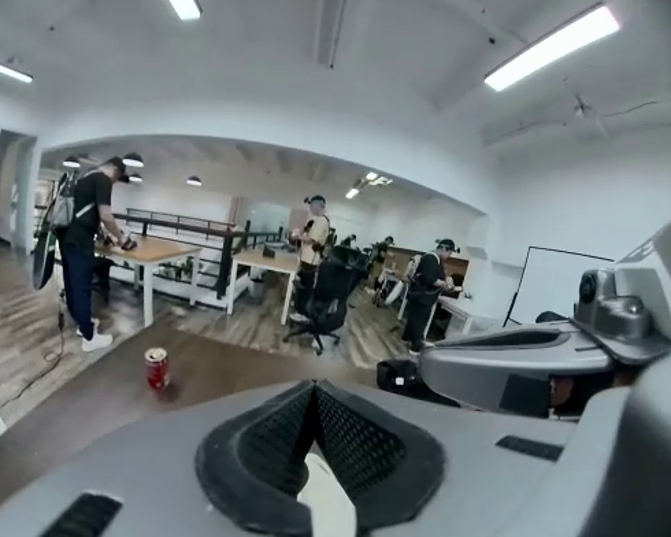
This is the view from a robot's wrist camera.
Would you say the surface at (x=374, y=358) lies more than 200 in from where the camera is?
No.
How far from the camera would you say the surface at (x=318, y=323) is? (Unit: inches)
77 in.
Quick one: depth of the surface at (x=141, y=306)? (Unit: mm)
1791 mm.
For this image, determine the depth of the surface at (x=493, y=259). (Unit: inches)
106 in.
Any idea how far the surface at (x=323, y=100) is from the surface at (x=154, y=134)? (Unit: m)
2.26 m.
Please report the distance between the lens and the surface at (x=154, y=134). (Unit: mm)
1865 mm.
